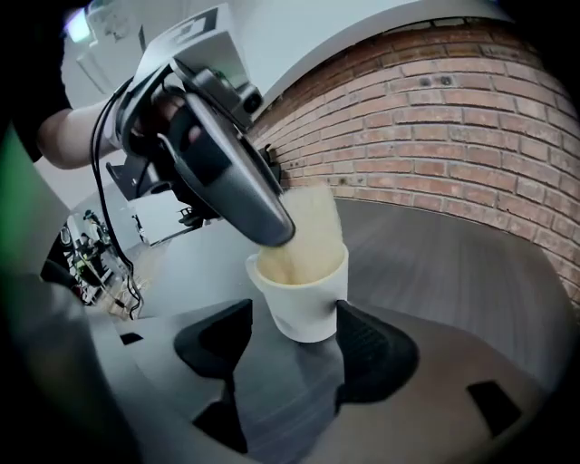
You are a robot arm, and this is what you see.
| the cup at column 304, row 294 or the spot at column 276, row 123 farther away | The spot at column 276, row 123. |
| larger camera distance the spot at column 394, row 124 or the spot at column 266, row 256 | The spot at column 394, row 124. |
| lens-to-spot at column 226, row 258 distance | 337 millimeters. |
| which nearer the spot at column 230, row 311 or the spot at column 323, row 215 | The spot at column 230, row 311. |
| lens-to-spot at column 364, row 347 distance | 44 millimeters. |
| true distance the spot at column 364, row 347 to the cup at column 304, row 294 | 70 millimeters. |
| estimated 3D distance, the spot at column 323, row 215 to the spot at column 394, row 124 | 565 millimeters. |
